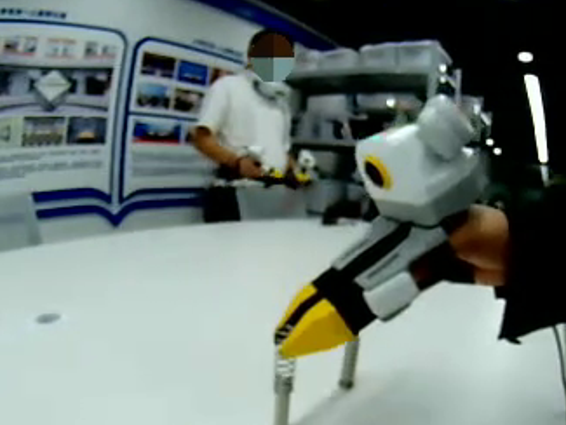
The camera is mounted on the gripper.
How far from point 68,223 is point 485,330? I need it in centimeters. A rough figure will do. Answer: about 223 cm
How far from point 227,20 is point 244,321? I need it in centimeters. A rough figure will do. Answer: about 277 cm
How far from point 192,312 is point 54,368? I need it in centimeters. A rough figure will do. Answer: about 22 cm
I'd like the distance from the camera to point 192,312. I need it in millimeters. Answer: about 496 mm
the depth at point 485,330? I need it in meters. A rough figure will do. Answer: about 0.50 m
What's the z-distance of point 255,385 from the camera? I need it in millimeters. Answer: about 324 mm
